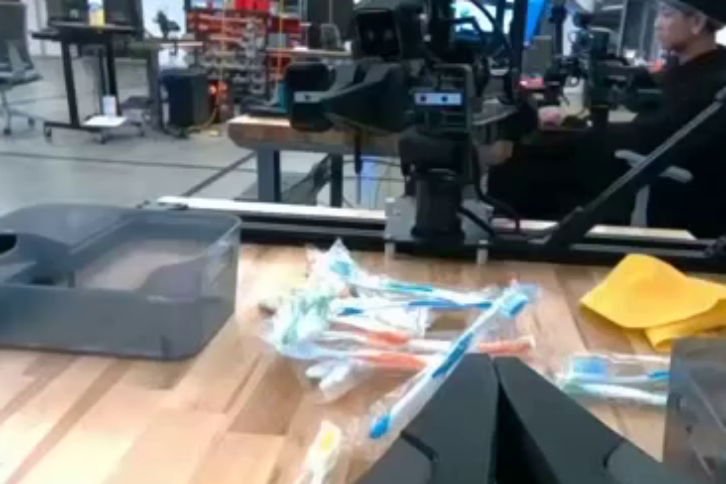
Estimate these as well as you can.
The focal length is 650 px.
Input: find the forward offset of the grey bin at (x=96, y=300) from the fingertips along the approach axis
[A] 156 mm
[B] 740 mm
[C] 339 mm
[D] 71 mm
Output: [C]
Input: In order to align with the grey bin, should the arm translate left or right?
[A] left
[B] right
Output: [A]
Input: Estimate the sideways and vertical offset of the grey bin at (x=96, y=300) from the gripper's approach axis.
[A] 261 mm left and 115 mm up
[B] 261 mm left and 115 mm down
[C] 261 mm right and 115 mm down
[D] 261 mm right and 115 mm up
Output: [B]
